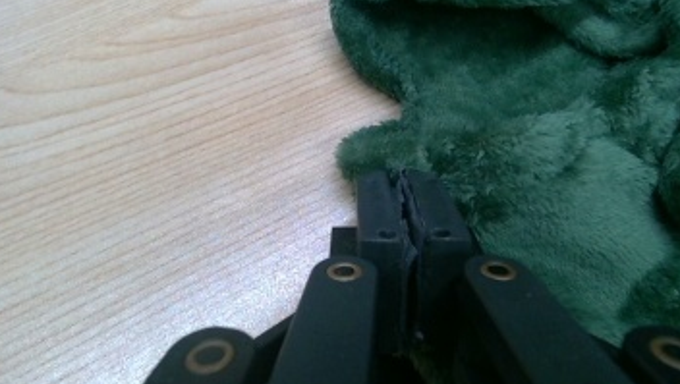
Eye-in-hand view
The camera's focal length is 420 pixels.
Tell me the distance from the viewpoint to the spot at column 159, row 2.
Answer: 139 millimetres
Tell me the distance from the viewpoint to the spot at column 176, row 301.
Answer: 107 millimetres
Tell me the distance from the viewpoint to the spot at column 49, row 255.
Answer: 110 millimetres
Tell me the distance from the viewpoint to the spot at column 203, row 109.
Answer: 126 millimetres
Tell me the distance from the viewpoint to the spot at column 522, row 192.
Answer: 90 millimetres
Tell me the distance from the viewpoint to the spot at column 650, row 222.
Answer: 90 millimetres
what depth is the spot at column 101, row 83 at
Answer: 128 millimetres
